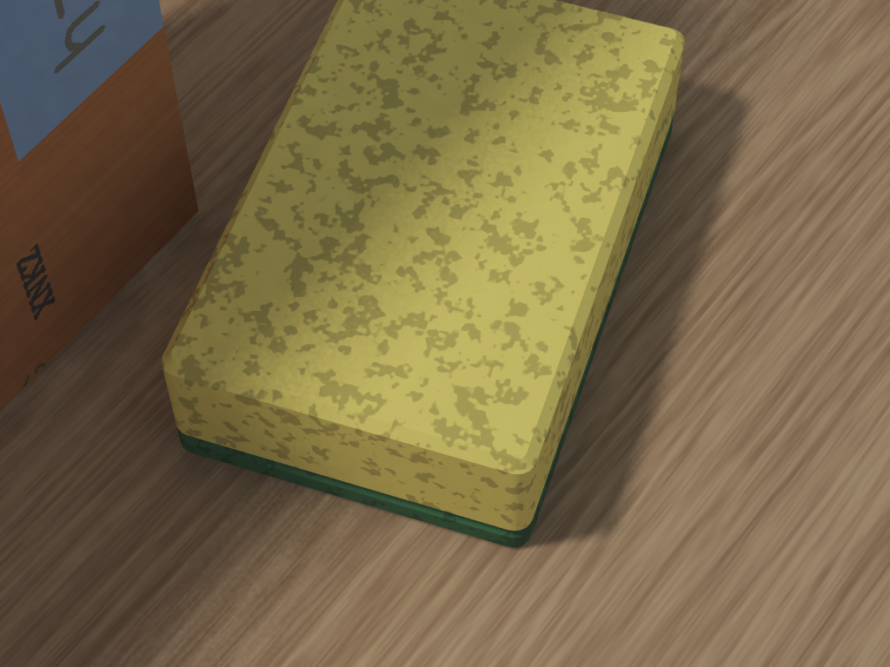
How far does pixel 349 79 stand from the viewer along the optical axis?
395 mm

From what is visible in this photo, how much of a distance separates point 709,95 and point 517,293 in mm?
94

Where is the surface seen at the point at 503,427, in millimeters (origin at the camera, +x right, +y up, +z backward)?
(11, -17, -349)

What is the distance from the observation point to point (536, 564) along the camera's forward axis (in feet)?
1.214

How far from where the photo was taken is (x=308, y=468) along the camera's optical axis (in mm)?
371

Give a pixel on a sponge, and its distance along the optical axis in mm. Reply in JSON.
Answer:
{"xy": [429, 256], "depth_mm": 370}

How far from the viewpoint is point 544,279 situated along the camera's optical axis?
0.367 meters

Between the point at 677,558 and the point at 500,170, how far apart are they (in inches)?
3.31

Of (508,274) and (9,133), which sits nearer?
(9,133)

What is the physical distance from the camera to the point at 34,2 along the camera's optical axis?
0.328 metres

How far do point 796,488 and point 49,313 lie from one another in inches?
6.02

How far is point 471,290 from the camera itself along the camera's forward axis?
0.366m

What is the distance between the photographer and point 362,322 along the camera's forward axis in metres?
0.362

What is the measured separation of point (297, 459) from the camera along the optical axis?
370 millimetres

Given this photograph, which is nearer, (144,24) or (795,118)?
(144,24)

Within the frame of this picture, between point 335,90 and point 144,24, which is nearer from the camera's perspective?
point 144,24

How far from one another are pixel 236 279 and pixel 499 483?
65mm

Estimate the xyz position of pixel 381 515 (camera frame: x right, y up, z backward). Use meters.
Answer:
(-0.012, -0.036, -0.376)
